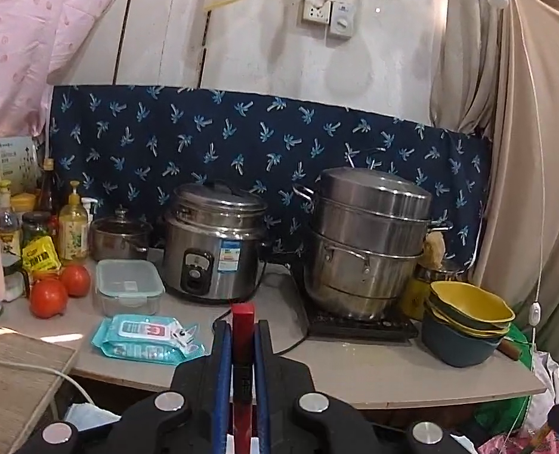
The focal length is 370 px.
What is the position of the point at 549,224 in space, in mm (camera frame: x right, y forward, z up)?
(951, 1032, 16)

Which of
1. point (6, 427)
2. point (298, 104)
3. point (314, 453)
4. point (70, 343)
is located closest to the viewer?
point (314, 453)

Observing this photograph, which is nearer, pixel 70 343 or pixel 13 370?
pixel 13 370

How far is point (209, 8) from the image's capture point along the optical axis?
2.882 ft

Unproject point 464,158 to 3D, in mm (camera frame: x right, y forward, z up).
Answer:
(618, 1098, 225)

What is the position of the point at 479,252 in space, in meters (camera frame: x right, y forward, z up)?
(0.666, 1.089, -0.081)

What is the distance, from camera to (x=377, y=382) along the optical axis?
26.44 inches

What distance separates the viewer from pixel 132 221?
0.999 m

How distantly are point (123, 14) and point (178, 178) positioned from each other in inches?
24.13

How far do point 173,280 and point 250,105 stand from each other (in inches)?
21.21

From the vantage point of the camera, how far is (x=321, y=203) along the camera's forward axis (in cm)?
83.9

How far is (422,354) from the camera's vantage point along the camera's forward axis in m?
0.803

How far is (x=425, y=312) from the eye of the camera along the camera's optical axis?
85.2 centimetres

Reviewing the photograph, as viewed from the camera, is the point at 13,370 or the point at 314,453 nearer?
the point at 314,453

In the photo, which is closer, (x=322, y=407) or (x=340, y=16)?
(x=322, y=407)

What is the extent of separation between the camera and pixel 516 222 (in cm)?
104.0

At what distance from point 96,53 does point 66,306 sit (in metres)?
0.841

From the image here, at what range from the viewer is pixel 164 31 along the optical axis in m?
1.037

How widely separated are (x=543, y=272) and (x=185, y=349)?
125.9 centimetres

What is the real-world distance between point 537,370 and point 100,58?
1.718 metres

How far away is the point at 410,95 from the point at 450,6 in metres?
0.391

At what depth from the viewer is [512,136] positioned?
3.250 ft

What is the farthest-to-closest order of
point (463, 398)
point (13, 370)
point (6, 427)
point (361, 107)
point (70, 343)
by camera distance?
point (361, 107)
point (463, 398)
point (70, 343)
point (13, 370)
point (6, 427)
